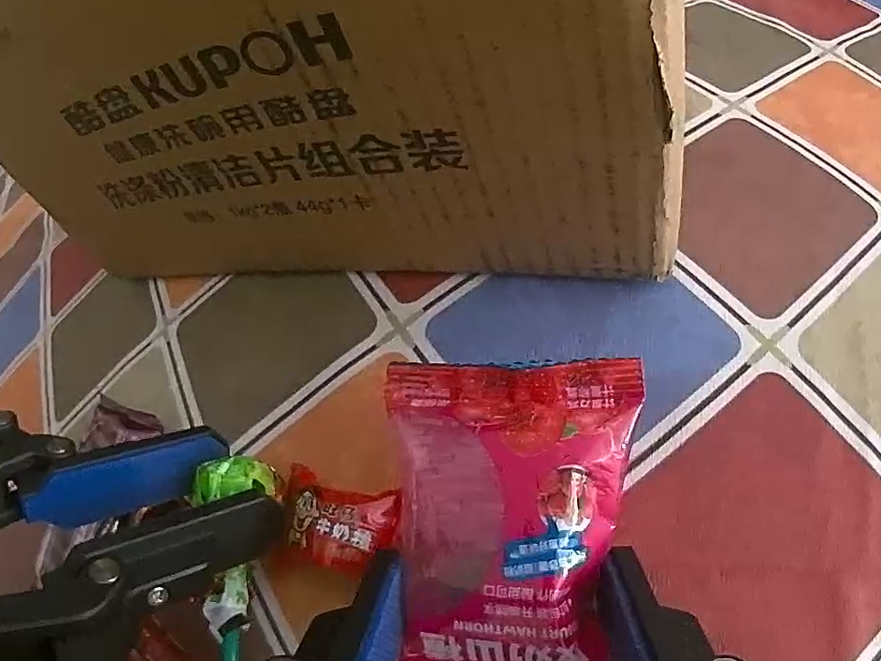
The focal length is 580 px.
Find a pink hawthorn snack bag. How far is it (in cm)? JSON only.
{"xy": [512, 457], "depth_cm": 10.9}
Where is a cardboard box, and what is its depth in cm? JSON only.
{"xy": [341, 13], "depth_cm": 8.9}
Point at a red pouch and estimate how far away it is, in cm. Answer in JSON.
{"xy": [336, 529], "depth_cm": 12.9}
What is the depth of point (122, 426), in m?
0.171
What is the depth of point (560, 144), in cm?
11.4
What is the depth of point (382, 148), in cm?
12.4
